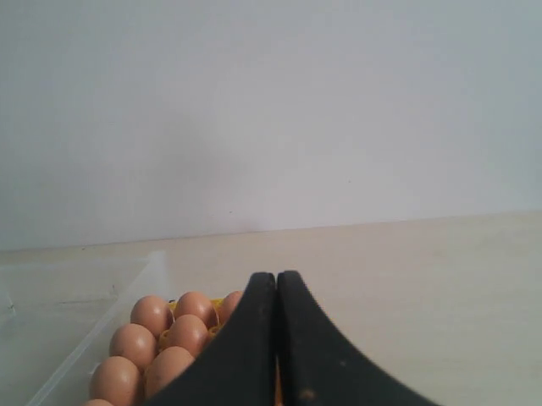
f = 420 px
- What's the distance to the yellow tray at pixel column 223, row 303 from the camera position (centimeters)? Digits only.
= 41.1
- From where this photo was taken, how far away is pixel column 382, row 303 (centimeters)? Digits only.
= 50.6
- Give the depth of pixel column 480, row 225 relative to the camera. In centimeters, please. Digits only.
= 68.2
